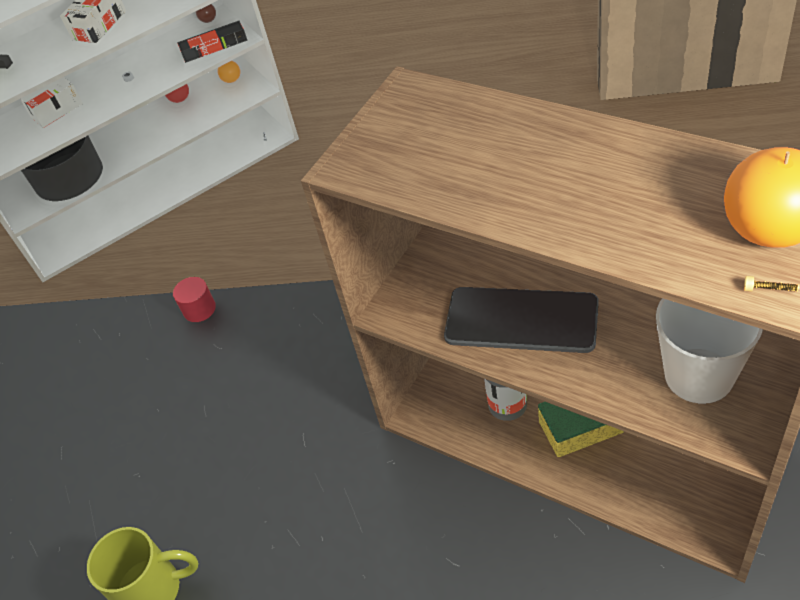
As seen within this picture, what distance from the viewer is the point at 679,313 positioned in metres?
0.87

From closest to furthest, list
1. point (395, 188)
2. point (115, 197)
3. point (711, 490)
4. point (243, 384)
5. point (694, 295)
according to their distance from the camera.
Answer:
point (694, 295) → point (395, 188) → point (711, 490) → point (243, 384) → point (115, 197)

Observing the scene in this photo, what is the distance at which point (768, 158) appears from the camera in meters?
0.67

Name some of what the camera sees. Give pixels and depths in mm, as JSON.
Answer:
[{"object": "phone", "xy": [522, 319], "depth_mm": 956}, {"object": "cylinder", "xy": [194, 299], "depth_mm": 1299}]

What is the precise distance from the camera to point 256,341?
4.238ft

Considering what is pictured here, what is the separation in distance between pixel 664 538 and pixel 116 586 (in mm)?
634

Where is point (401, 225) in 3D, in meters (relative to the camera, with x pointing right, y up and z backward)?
(0.002, 0.084, -1.025)

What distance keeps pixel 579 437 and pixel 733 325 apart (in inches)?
10.79

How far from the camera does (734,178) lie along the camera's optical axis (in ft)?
2.25

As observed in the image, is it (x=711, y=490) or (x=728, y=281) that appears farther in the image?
(x=711, y=490)

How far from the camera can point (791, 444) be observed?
754 mm

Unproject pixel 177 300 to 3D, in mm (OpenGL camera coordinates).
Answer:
(-318, -1, -1302)

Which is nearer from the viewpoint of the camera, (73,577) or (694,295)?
(694,295)

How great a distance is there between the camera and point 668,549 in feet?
3.31

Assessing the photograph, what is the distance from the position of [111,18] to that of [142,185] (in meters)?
0.56

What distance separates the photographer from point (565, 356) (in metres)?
0.93

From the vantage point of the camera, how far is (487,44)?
2915 millimetres

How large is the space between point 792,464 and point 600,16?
1.73 metres
